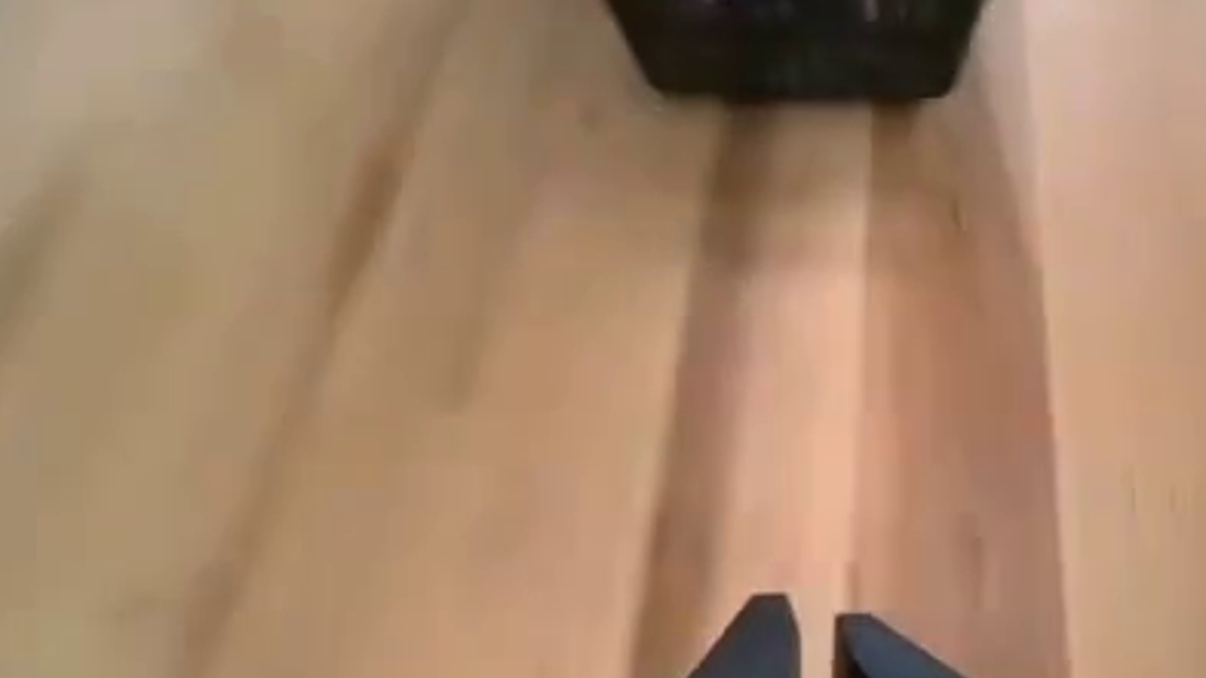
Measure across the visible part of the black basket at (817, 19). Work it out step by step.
Real size ≈ 9.2 cm
Edge pixels: (612, 12), (980, 12)
Size in the image = 980 - 612 = 368 px
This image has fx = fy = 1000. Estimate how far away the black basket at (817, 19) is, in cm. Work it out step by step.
Depth = focal length · real size / size in the image = 1000 · 9.2 / 368 = 25.0 cm
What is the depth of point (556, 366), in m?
0.24
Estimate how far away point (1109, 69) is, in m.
0.28
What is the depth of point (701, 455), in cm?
22.4
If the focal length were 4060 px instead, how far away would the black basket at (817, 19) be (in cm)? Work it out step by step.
Depth = focal length · real size / size in the image = 4060 · 9.2 / 368 = 101.5 cm
